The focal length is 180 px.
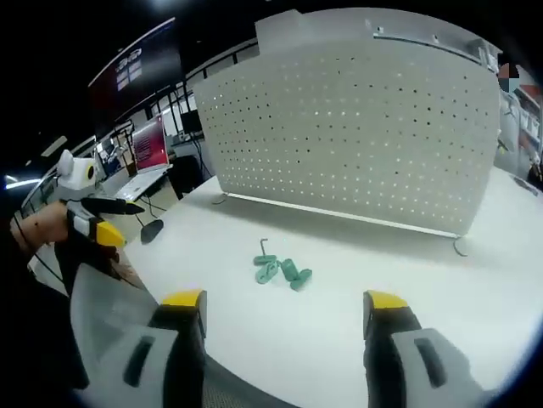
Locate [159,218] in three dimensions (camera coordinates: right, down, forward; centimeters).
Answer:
(-44.7, 3.6, 53.8)

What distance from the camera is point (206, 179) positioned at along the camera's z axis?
105.08 inches

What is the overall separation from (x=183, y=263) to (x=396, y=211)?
1.580 feet

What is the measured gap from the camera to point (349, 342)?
0.599 ft

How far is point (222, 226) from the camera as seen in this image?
17.55 inches

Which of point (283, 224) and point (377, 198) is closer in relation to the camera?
point (377, 198)

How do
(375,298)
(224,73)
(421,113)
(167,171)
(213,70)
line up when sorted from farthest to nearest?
1. (213,70)
2. (167,171)
3. (224,73)
4. (421,113)
5. (375,298)

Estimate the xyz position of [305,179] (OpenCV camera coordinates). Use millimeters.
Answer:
(50, -65, 397)

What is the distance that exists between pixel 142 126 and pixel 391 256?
1085 millimetres

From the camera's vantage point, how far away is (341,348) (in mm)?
178

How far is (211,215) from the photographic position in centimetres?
49.5

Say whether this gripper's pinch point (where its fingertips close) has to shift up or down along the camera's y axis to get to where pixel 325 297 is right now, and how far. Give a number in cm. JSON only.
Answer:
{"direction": "down", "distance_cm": 8.4}

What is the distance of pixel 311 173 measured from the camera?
380mm

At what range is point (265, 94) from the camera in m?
0.316

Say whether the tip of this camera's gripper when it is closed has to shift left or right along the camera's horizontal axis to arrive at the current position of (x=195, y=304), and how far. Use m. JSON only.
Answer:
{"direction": "left", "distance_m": 0.061}

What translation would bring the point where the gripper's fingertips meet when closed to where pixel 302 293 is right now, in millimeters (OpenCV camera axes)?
(20, 81, 138)

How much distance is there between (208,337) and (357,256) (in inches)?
11.65

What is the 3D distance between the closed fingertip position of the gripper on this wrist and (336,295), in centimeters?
16.5

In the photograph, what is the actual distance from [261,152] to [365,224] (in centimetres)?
29.0

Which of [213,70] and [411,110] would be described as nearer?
[411,110]

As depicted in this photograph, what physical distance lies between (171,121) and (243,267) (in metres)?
5.995

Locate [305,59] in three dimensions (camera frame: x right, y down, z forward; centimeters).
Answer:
(4.1, -26.7, 23.6)

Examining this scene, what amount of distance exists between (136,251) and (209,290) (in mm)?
335

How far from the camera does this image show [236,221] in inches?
17.90

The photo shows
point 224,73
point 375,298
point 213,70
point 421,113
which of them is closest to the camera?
point 375,298

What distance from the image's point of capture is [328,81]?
24.7 cm

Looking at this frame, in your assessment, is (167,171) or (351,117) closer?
(351,117)
